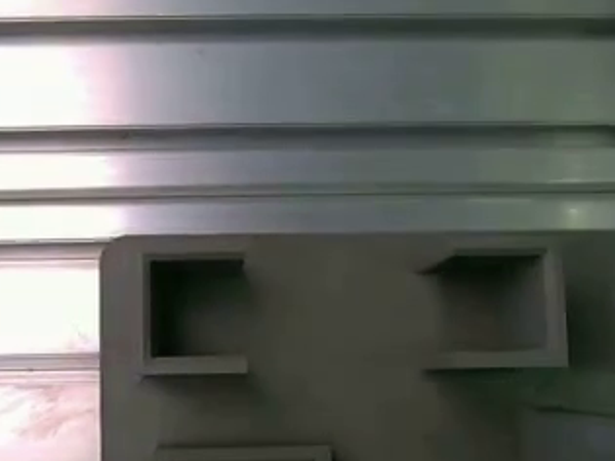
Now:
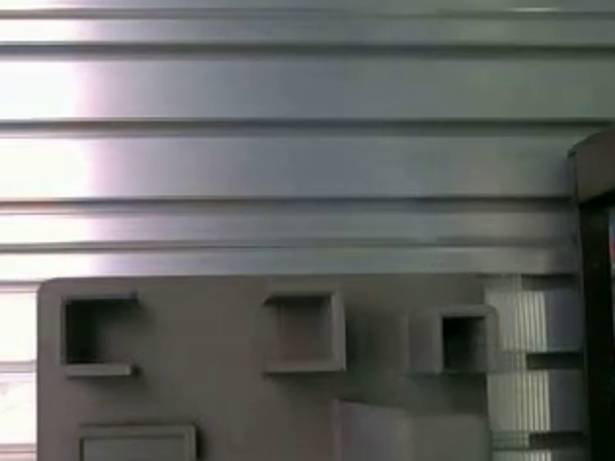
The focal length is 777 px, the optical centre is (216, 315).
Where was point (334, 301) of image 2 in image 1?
[547, 264]
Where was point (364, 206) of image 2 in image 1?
[551, 138]
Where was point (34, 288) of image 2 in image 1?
[95, 253]
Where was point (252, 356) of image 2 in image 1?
[404, 347]
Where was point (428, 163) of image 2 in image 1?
out of view
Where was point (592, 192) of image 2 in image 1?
out of view
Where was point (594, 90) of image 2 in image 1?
out of view
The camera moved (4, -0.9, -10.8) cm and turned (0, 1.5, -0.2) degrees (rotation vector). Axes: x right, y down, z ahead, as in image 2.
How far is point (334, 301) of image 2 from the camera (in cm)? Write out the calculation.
Same point in image 1: (547, 264)
Lens distortion: small
With the camera's turn undone = (547, 264) rotated by (0, -1.5, 0.2) degrees = (523, 266)
Parallax in x = 523 - 334 = 189 px
Pixels from centre = 523 - 216 = 307 px
Depth = (focal length * move right - pixels from centre * move ahead) / parallax = (777 * 4 - 307 * (-10.8)) / 189 = (3108 - (-3315.6)) / 189 = 6423.6 / 189 = 34.0 cm
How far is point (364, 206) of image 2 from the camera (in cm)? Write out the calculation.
Same point in image 1: (551, 138)
Lens distortion: small
With the camera's turn undone = (551, 138) rotated by (0, -1.5, 0.2) degrees = (528, 141)
Parallax in x = 528 - 364 = 164 px
Pixels from centre = 528 - 216 = 312 px
Depth = (focal length * move right - pixels from centre * move ahead) / parallax = (777 * 4 - 312 * (-10.8)) / 164 = (3108 - (-3369.6)) / 164 = 6477.6 / 164 = 39.5 cm
